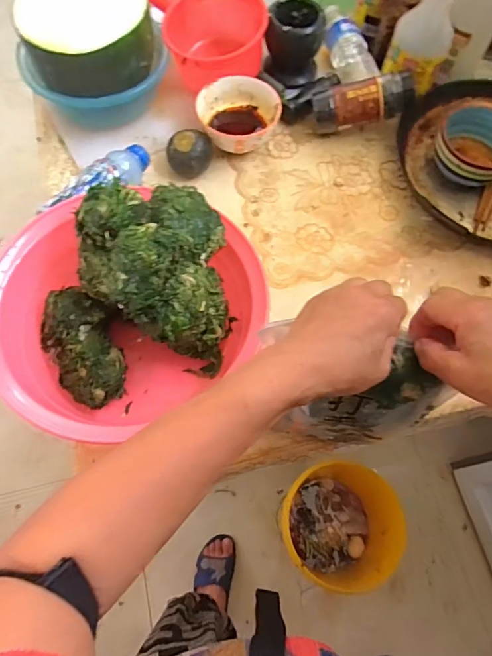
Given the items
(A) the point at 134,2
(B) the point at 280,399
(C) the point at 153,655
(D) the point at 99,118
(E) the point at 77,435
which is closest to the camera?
(B) the point at 280,399

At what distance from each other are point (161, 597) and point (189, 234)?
1025 mm

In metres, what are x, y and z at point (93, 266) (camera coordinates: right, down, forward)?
(-0.175, -0.071, 0.522)

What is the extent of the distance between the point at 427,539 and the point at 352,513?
0.791 feet

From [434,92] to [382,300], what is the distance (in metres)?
0.81

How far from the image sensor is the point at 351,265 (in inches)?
26.94

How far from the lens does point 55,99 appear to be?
69.7 cm

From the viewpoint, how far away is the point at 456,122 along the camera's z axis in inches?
29.57

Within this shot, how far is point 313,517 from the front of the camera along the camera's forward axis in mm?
1212

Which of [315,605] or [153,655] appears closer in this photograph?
[153,655]

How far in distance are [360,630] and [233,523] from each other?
0.42 m

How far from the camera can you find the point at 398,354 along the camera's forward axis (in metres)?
0.37

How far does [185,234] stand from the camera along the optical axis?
0.51 metres

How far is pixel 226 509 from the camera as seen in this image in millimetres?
1266

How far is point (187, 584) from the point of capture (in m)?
1.15

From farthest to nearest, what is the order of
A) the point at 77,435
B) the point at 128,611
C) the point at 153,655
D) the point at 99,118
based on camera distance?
the point at 128,611
the point at 99,118
the point at 153,655
the point at 77,435

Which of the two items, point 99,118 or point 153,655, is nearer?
point 153,655

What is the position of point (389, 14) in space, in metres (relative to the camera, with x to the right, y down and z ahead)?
(0.246, -0.538, 0.780)

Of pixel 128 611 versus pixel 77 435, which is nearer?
pixel 77 435

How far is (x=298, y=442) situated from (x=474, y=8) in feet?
2.54

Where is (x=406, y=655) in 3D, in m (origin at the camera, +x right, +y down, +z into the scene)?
(0.407, 0.830, 1.150)

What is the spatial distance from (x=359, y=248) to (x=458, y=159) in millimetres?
208

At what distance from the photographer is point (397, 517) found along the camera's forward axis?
3.467 ft
